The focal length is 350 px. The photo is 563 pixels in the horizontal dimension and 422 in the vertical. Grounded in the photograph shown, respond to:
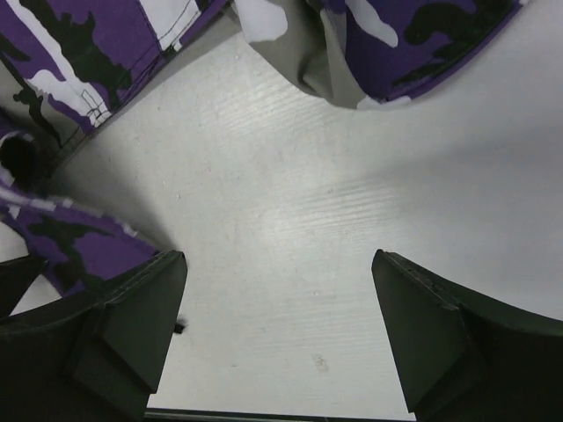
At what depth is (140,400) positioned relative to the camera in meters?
0.103

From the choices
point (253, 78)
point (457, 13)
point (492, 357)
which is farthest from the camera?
point (253, 78)

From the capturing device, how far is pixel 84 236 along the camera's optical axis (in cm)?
31.3

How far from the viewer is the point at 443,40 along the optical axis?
0.175 metres

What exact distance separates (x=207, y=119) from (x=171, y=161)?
4.7 cm

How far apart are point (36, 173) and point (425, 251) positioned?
13.16 inches

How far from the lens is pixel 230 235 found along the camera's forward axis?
270 millimetres

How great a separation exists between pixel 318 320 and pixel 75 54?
10.62 inches

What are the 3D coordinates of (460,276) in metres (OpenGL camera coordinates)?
(0.115, -0.042, -0.218)

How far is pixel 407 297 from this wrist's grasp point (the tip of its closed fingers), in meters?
0.059

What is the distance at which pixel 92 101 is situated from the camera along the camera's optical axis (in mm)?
260

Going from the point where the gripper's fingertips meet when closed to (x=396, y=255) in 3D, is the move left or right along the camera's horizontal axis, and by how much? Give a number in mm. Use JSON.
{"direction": "right", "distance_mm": 48}

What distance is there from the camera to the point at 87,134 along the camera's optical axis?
277 mm

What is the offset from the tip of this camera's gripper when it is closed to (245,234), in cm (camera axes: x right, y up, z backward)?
(-2.3, 0.0, -11.5)

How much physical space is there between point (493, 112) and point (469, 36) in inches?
1.67

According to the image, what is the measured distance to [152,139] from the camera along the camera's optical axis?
0.266 metres

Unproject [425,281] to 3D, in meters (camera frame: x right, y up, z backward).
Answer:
(0.043, -0.021, -0.103)

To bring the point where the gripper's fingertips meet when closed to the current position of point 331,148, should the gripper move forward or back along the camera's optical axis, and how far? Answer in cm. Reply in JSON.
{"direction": "forward", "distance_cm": 7.1}

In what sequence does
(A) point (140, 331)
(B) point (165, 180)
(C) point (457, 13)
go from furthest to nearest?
1. (B) point (165, 180)
2. (C) point (457, 13)
3. (A) point (140, 331)

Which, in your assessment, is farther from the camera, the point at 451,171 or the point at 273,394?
the point at 273,394

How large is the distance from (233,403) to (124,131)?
268 mm

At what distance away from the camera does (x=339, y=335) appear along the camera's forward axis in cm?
26.5

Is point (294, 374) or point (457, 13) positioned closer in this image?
point (457, 13)

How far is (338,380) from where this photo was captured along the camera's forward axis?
27.9 centimetres

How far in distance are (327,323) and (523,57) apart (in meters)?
0.207

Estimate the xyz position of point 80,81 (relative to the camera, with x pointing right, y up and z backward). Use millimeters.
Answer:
(-150, 97, -257)

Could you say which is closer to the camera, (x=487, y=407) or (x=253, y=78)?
(x=487, y=407)
